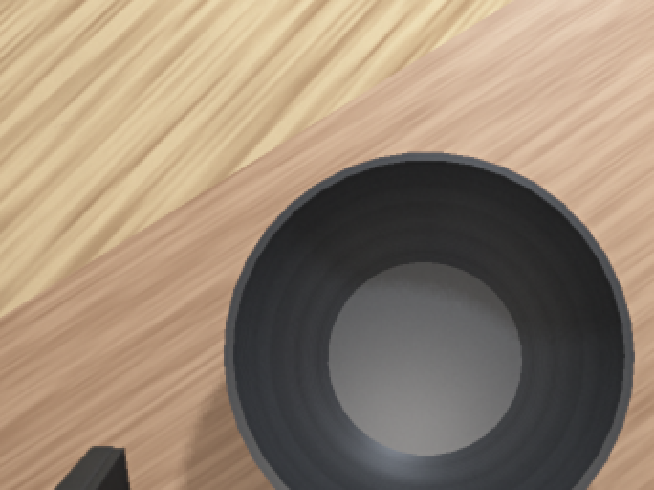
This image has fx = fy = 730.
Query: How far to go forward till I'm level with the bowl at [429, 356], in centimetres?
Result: 11.6 centimetres
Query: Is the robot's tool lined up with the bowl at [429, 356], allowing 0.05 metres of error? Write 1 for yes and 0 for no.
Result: 1
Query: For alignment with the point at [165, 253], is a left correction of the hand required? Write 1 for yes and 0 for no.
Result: 1
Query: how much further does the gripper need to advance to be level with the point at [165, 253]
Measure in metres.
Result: 0.140 metres
